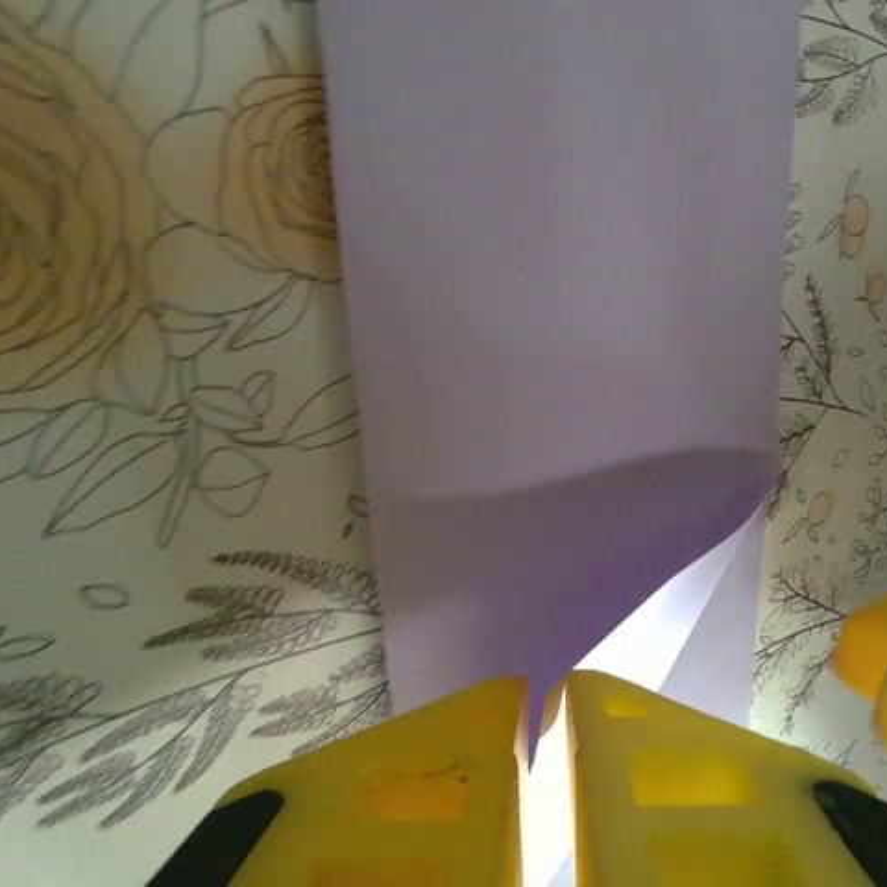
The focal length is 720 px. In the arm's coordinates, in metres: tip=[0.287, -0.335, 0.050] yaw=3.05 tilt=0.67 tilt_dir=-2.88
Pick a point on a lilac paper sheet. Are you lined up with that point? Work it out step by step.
Lilac paper sheet: pixel (562, 170)
Spot straight below the gripper: (432, 618)
Gap right in the image ~ 0.026 m
Gap up in the image ~ 0.071 m
Image right, in the arm's axes = (cos(yaw), sin(yaw)) = (cos(3.05), sin(3.05)) = (-0.996, 0.091)
Image up, in the arm's axes = (-sin(yaw), cos(yaw)) = (-0.091, -0.996)
Move = gap right * image right + gap up * image up = 0.026 * (-0.996, 0.091) + 0.071 * (-0.091, -0.996) = (-0.032, -0.068) m
Target = tip + move = (0.287, -0.335) + (-0.032, -0.068) = (0.255, -0.403) m
Distance to move = sqrt((-0.032)**2 + (-0.068)**2) = 0.075 m
Lined up (within 0.02 m)? 0.075 >= 0.02, so no
